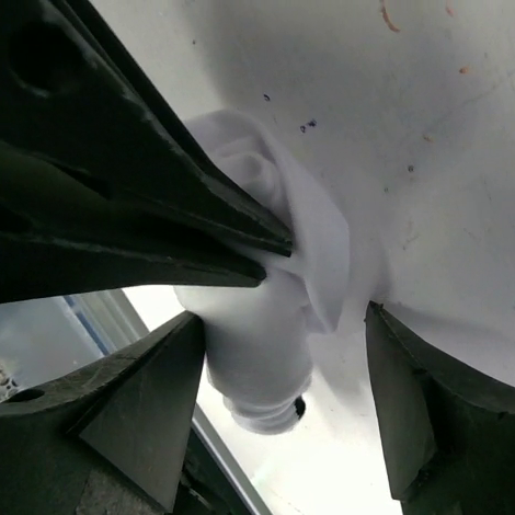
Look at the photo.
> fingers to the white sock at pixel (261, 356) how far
17 millimeters, roughly.
